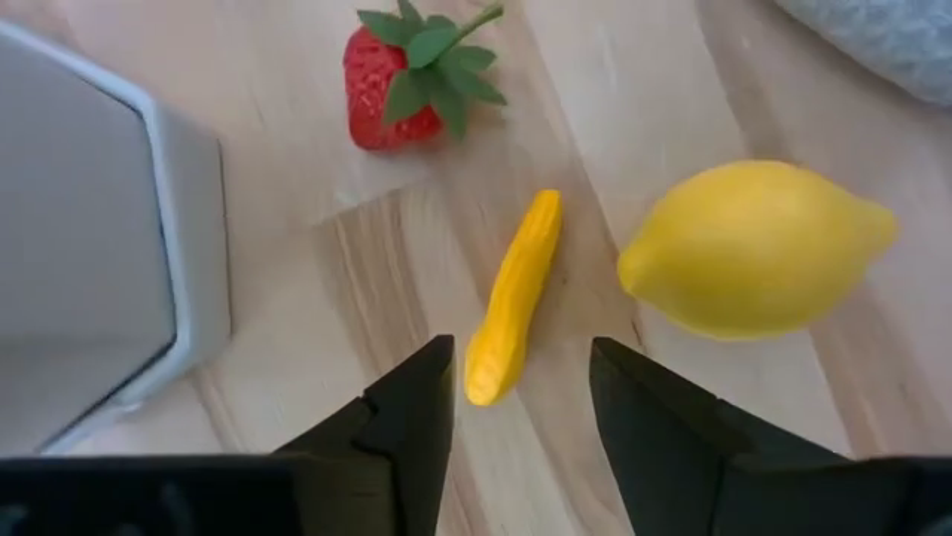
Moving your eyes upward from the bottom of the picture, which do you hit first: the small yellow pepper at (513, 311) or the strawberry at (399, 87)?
the small yellow pepper
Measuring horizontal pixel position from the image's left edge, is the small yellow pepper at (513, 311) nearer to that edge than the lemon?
yes
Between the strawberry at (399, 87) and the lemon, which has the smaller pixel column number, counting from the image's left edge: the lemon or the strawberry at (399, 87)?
the strawberry
